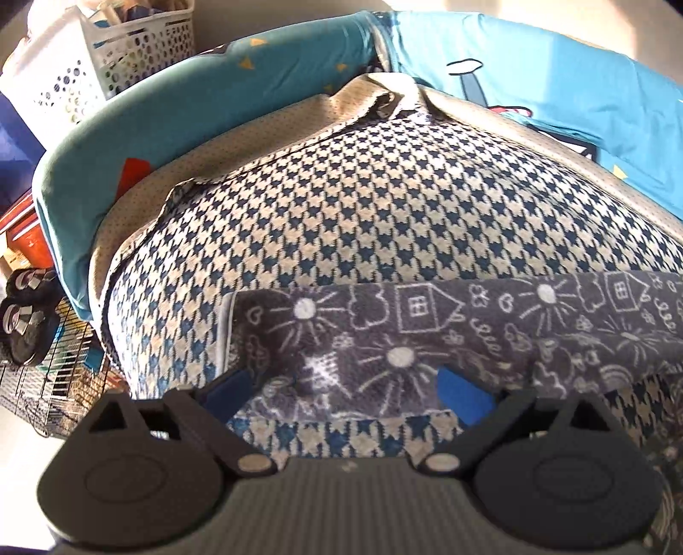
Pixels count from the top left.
distance camera to the spot at (381, 201) ... 29.6cm
farther object (the spot at (302, 230) | the spot at (508, 346)) ... the spot at (302, 230)
the spot at (291, 143) vs the spot at (458, 190) closest ... the spot at (458, 190)
distance from the spot at (508, 346) to the spot at (458, 190) ... 17.1cm
the spot at (380, 412) to the spot at (291, 143) dist ... 36.4cm
distance from camera to the spot at (463, 49) ... 34.5cm
range the spot at (302, 230) to the spot at (381, 201) ... 8.1cm
